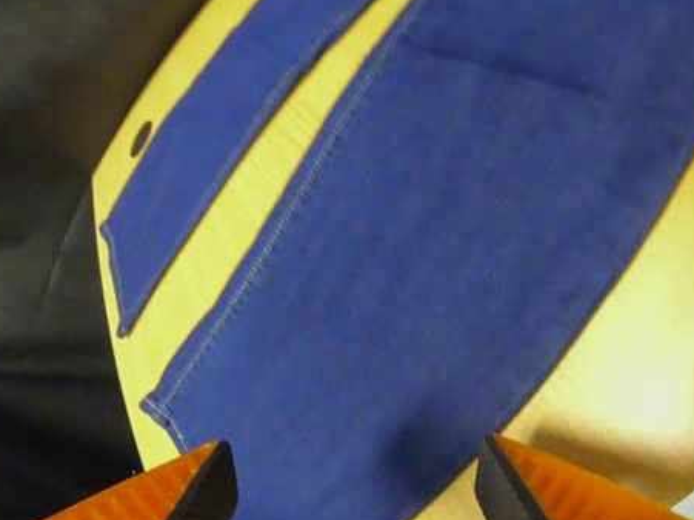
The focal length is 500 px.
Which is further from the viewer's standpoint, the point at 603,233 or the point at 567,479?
the point at 603,233

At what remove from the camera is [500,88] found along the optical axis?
0.211 meters

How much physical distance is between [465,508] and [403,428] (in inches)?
1.81

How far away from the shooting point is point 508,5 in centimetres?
22.3

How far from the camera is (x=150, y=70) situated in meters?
0.668

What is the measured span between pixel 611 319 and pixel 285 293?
17.4 cm

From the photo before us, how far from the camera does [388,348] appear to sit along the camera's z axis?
0.209 meters

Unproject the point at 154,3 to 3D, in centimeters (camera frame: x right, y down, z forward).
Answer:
(-27.9, -42.0, 58.4)

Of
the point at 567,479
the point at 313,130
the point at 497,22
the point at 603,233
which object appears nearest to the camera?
the point at 567,479

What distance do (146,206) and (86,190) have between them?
0.366 meters

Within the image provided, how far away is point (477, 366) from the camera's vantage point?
17.7 cm

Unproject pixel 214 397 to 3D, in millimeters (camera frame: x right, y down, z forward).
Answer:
(-81, 96, 283)

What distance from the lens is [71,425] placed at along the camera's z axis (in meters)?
0.668

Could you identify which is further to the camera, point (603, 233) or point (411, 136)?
point (411, 136)

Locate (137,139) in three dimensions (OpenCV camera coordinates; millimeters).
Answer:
(-290, -189, 620)

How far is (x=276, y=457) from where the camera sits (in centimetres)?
23.0

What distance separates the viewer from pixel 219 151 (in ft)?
1.304

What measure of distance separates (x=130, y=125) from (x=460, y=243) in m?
0.643

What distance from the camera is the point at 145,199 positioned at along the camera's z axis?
0.487 meters

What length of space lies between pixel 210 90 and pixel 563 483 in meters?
0.490

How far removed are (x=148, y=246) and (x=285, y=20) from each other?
27.5 centimetres

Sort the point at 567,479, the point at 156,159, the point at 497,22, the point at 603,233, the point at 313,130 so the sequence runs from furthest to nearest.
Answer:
the point at 156,159 > the point at 313,130 > the point at 497,22 > the point at 603,233 > the point at 567,479

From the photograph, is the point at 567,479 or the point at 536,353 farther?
the point at 536,353
